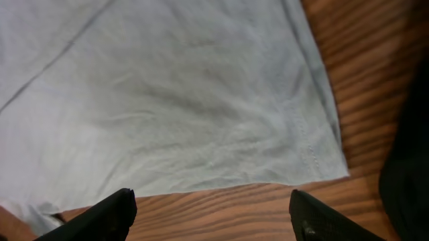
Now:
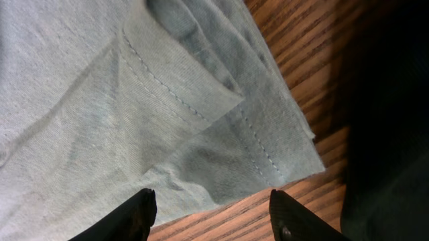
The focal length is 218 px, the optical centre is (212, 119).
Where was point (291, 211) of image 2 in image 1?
on the gripper
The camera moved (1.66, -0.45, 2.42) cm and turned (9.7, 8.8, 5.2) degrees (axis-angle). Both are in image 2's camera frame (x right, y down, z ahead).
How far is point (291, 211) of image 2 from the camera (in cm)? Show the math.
Match in image 1: it moves with the camera, so can't triangulate
Estimated depth ≈ 7.2 cm
